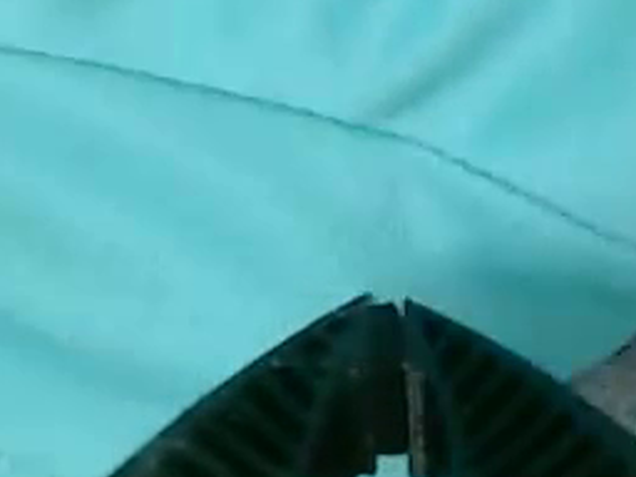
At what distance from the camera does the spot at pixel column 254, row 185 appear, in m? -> 0.143
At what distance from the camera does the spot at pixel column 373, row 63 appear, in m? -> 0.132
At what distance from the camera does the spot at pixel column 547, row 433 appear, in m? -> 0.105
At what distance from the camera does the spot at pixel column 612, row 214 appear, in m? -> 0.133
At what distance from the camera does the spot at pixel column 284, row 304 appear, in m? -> 0.151
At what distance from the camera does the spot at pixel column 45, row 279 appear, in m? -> 0.154
